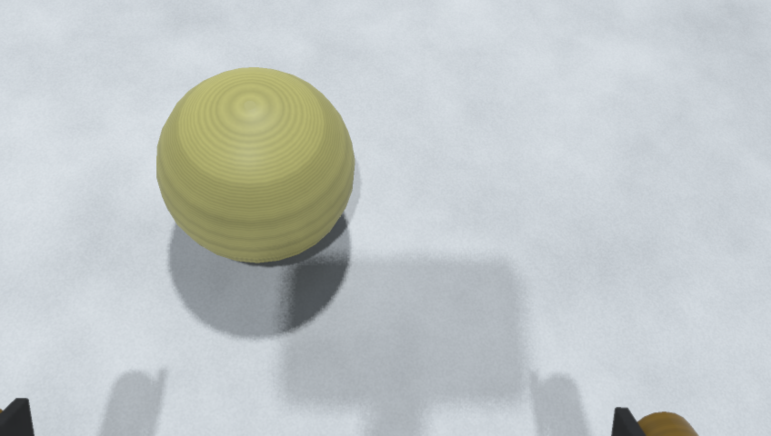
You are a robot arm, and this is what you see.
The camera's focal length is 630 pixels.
### What translation, sideways and vertical only, points the jaws at the ball?
Left by 2.2 centimetres and up by 3.5 centimetres.

### What translation, sideways and vertical only, points the jaws at the spot at 509,171?
Right by 5.6 centimetres and up by 2.0 centimetres.

### What translation, sideways and vertical only, points the jaws at the spot at 477,48?
Right by 4.8 centimetres and up by 6.2 centimetres.

### How far left/right must the TCP travel to sit in line with the spot at 5,289?
Left by 10.4 centimetres.

### how far is the ball in front of gripper along the direction its pointing
Around 6.0 centimetres.

### Need depth of the spot at 5,289 from the camera.
Around 18.9 centimetres.

